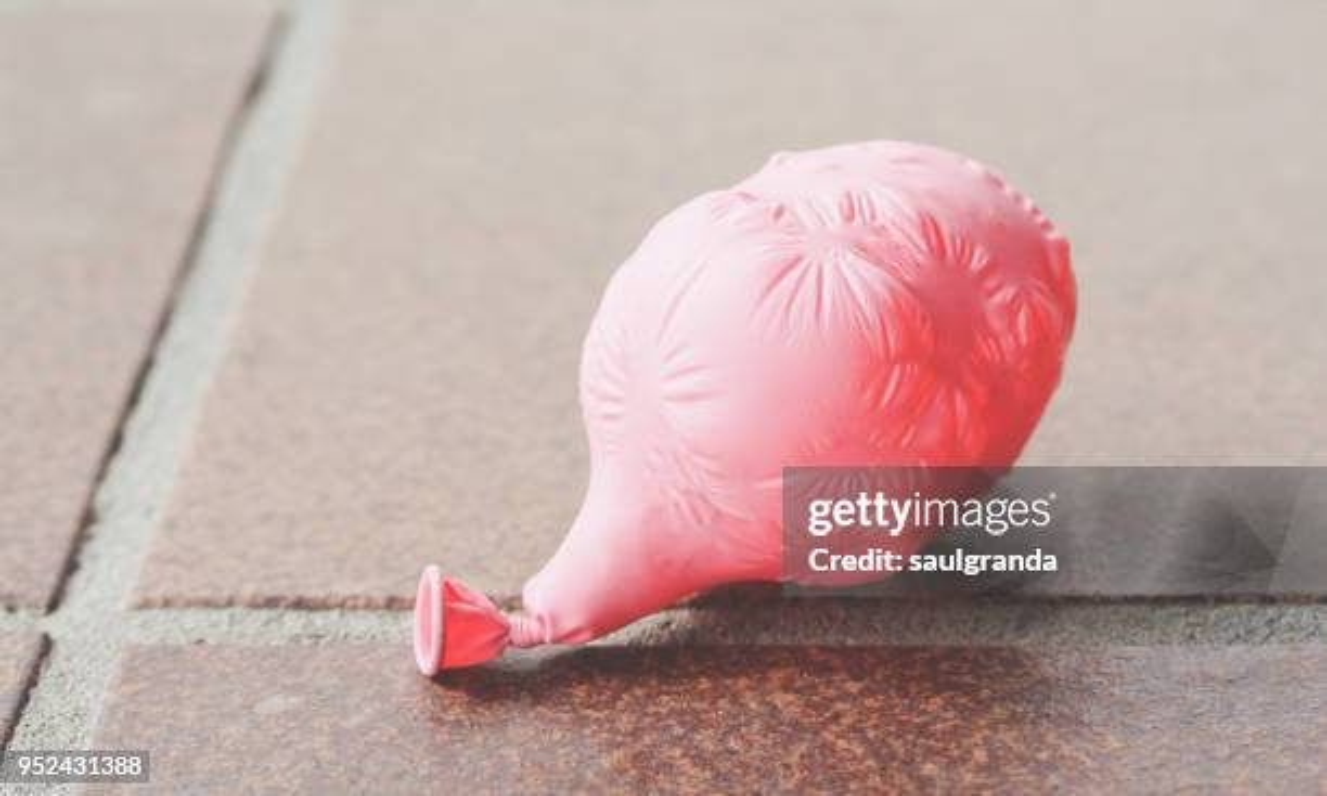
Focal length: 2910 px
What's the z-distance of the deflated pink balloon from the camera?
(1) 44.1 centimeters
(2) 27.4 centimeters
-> (1) 44.1 centimeters
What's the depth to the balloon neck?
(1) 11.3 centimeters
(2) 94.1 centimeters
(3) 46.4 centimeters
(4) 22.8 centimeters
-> (3) 46.4 centimeters
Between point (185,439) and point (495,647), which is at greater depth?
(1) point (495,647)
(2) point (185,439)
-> (2) point (185,439)
